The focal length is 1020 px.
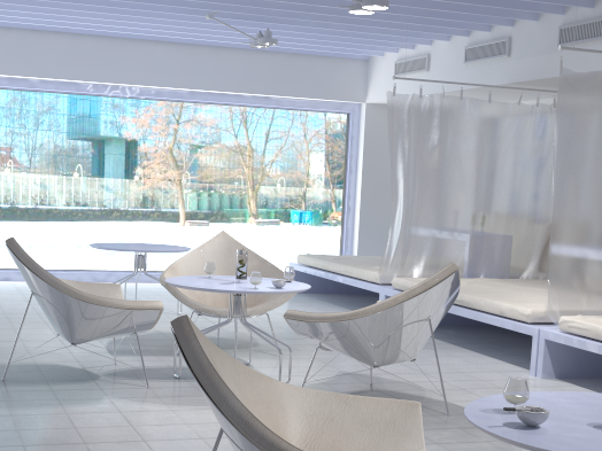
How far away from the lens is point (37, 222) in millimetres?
11727

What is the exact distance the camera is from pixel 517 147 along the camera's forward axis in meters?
8.62

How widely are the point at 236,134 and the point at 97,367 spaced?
703cm

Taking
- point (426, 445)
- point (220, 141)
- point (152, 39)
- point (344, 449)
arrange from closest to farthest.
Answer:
point (344, 449)
point (426, 445)
point (152, 39)
point (220, 141)

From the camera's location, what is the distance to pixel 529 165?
8670mm

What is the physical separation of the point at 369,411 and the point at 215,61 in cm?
791

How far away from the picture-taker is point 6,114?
37.9 feet

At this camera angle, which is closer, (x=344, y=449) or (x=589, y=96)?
(x=344, y=449)

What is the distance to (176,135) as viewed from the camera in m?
12.3

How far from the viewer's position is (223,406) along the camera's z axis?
2.37 m

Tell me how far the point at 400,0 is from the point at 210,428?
14.2ft

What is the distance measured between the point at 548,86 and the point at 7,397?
551cm

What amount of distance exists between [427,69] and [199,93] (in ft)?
7.86

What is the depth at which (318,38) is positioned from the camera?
9787 mm

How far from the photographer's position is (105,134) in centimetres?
1196

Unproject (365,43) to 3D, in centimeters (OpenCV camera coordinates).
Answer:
(62, -174, 996)

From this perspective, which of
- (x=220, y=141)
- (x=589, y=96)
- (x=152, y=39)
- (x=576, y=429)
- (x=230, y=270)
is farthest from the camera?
(x=220, y=141)

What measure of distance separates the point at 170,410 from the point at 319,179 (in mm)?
8319

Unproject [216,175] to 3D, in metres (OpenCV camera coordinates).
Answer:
(-1.03, -0.61, 12.47)

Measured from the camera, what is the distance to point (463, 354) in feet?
22.8

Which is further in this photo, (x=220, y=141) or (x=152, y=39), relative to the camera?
(x=220, y=141)

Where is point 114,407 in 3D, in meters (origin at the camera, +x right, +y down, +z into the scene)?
(-0.89, 0.87, 4.79)

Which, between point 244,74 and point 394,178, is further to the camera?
point 244,74
